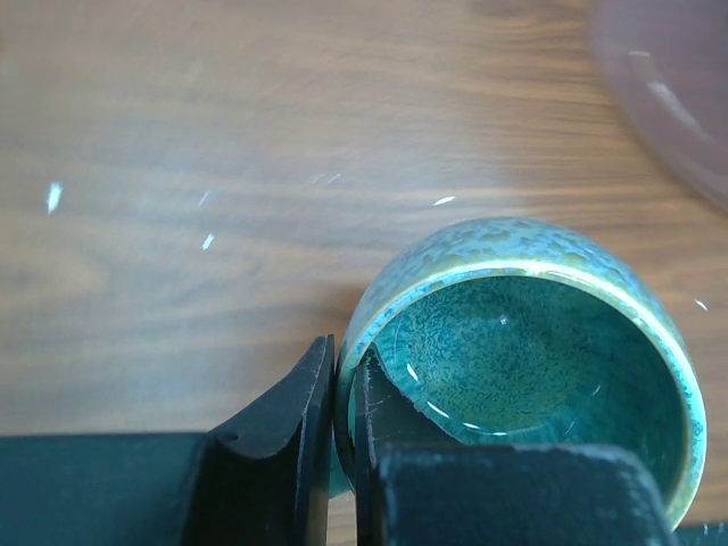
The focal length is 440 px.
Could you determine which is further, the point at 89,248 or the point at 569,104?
the point at 569,104

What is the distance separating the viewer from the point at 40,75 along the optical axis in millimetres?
249

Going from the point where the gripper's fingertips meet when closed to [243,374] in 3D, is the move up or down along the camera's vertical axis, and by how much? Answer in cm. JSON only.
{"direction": "down", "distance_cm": 3.4}

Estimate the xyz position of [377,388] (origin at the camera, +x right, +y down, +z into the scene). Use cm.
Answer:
(0.1, 2.5, 9.9)

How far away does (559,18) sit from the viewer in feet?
1.018

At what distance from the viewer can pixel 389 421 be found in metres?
0.080

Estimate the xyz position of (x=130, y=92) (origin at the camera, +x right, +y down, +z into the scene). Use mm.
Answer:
(-142, -108, 257)

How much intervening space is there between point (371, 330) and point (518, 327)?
0.076 meters

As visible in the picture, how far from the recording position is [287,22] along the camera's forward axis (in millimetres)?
275

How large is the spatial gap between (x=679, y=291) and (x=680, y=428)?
0.260 meters

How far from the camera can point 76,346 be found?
0.249 m

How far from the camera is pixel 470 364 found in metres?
0.176

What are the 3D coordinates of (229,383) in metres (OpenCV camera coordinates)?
(-0.085, 0.064, 0.264)

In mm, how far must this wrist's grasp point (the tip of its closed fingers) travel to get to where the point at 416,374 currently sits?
41

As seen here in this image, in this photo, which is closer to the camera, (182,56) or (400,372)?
(400,372)

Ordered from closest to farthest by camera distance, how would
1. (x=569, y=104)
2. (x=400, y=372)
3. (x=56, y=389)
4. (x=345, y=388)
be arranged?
(x=345, y=388) < (x=400, y=372) < (x=56, y=389) < (x=569, y=104)

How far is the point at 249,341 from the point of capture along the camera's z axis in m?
0.267

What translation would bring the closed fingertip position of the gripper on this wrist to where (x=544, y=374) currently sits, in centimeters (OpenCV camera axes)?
(7.5, 1.3, 2.2)

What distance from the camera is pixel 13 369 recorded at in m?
0.243

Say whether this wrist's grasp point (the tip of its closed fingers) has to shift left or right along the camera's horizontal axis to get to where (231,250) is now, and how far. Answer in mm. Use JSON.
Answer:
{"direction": "left", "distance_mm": 76}

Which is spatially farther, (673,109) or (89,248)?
(673,109)

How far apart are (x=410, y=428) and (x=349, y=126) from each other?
0.781 ft

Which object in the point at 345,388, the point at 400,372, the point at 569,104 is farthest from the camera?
the point at 569,104

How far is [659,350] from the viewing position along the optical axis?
0.106 m

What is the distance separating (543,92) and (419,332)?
0.226 meters

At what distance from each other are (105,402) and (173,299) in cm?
6.9

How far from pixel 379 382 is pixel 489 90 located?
260 millimetres
